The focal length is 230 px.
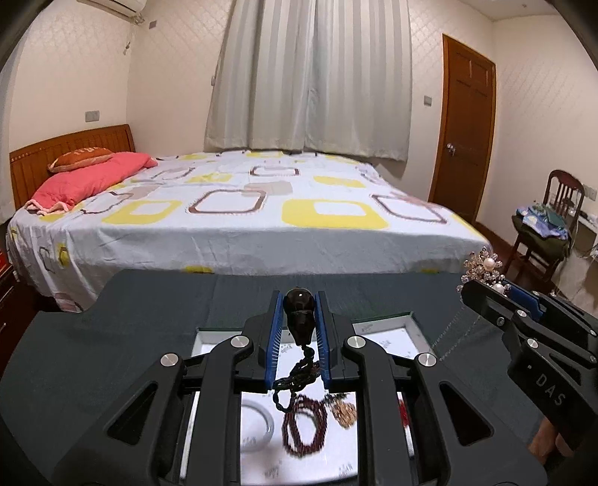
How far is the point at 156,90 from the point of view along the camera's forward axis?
1409 millimetres

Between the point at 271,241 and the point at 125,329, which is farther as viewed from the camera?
the point at 271,241

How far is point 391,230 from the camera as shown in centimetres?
50.4

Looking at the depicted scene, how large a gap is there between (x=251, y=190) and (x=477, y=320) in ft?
2.496

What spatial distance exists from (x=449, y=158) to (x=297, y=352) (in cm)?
231.4

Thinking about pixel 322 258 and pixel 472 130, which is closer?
pixel 322 258

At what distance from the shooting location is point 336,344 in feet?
0.251

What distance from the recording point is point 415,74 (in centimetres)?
144.0

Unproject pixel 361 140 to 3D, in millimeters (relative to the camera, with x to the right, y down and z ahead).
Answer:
(499, -800, 1663)

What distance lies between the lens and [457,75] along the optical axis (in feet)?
4.570

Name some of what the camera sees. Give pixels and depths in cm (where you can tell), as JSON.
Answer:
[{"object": "dark red bead bracelet", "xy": [305, 426]}, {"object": "bed", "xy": [243, 209], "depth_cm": 60.3}, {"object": "white tray", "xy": [411, 325], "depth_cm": 32.0}, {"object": "wooden door", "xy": [467, 123], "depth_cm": 162.5}, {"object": "dark grey cloth-covered table", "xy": [111, 336], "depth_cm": 26.4}, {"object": "pink pillow", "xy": [86, 179]}]

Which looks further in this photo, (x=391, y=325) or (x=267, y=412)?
(x=391, y=325)

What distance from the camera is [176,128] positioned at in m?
1.608

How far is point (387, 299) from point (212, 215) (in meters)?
0.463

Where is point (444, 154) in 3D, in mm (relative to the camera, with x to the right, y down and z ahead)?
(1399, -833, 1785)

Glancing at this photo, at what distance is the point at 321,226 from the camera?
19.96 inches

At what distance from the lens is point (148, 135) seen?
159.0 cm

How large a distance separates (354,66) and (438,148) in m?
1.096
